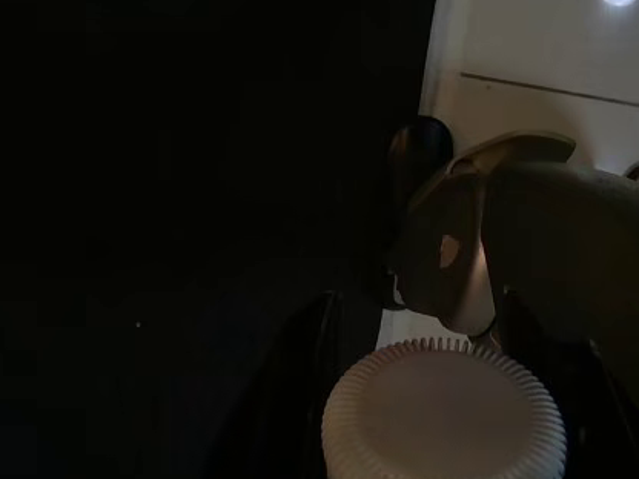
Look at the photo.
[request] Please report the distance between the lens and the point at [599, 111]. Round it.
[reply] 23 in
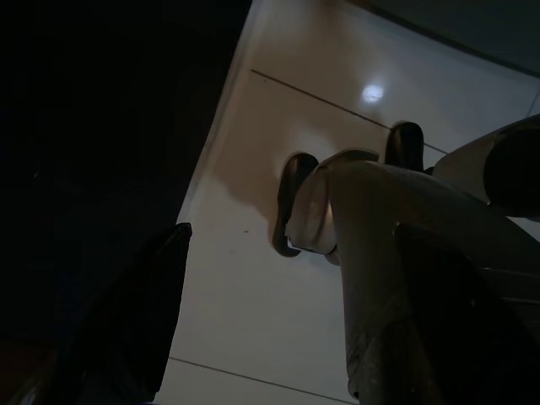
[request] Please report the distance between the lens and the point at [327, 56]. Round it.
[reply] 25 in
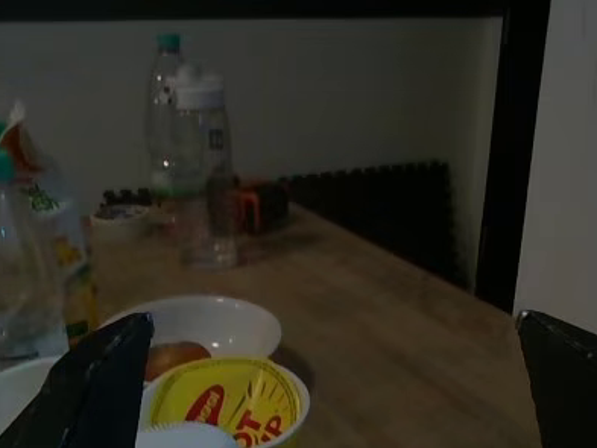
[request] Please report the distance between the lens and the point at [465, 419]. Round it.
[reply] 18 in
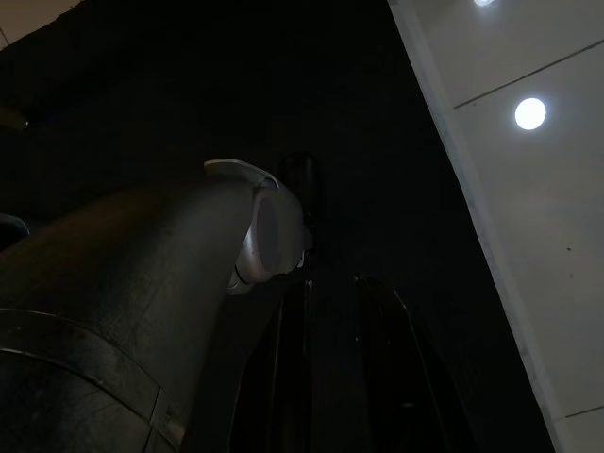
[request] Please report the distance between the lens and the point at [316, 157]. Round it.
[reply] 24 in
